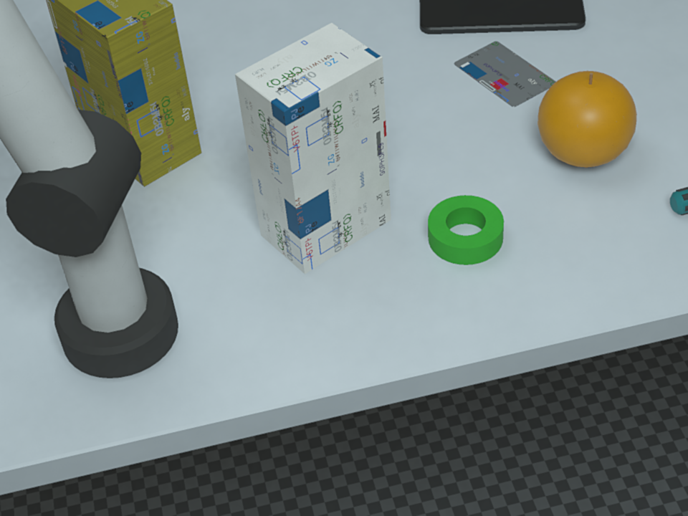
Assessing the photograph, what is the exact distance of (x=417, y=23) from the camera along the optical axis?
121.2cm

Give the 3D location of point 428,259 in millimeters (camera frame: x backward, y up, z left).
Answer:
(-990, -1, -67)

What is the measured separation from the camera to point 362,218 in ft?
3.268

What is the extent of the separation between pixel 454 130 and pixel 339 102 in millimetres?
222

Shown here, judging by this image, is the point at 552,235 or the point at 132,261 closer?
the point at 132,261

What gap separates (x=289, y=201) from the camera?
0.938 meters

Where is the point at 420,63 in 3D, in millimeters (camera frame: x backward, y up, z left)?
(-1167, 184, -72)

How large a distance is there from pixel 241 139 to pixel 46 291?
0.753 feet

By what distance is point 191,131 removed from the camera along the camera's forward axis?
1.074 m

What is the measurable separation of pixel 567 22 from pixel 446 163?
22.3 cm

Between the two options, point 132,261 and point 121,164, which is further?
point 132,261

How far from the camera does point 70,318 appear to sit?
924mm

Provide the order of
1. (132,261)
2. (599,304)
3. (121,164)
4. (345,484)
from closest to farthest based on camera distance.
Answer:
(121,164), (132,261), (599,304), (345,484)

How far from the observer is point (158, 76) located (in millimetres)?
1014

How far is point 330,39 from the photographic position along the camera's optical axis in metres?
0.921

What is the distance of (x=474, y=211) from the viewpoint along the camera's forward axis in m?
1.002

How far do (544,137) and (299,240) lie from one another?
0.231 meters
